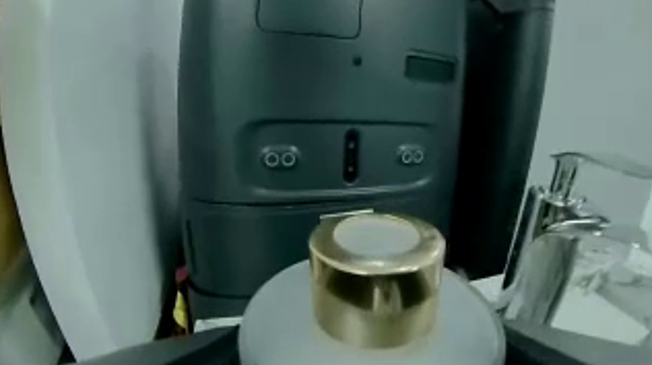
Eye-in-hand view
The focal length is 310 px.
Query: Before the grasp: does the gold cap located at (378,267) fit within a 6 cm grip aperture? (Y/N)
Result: Y.
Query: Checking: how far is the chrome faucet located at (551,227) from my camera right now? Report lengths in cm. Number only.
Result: 17.2
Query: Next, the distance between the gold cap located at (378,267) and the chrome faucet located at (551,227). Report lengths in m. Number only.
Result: 0.156
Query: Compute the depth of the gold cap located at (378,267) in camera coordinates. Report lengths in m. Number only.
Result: 0.058
